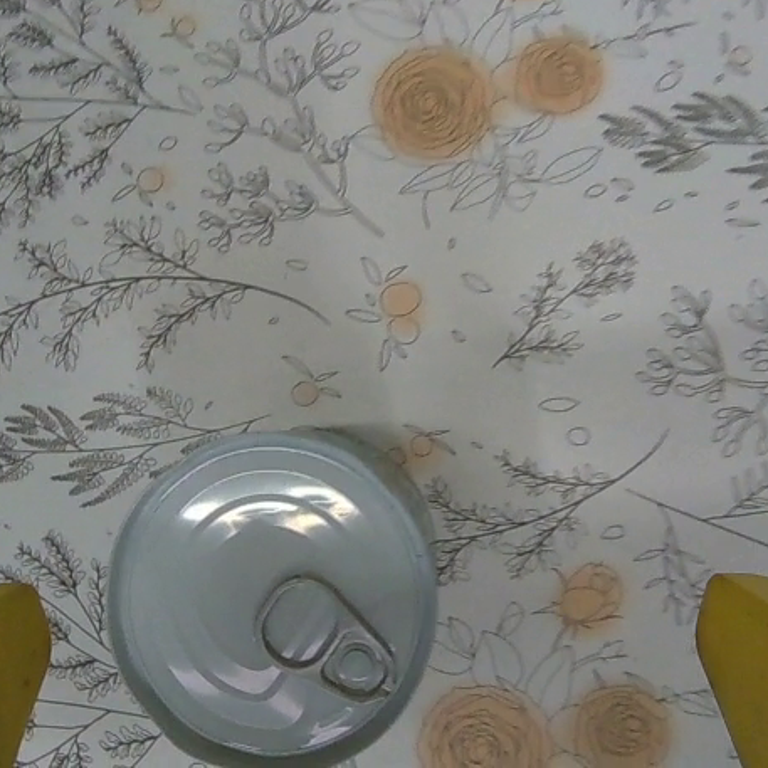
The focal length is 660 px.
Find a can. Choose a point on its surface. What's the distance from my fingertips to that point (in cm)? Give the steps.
Where the fingertips would meet: pixel (374, 614), depth ≈ 9.3 cm
Can: pixel (273, 582), depth ≈ 14.5 cm
Ahead = object depth - fingertip depth = 14.5 - 9.3 = 5.2 cm
Right of the fingertips ≈ -2.2 cm
Down from the fingertips ≈ 1.3 cm
Straight-line distance = √(ahead² + right² + down²) = √(5.2² + (-2.2)² + 1.3²) = 5.8 cm
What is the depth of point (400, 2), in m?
0.218
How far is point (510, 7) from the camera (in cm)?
21.4
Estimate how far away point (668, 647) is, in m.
0.193
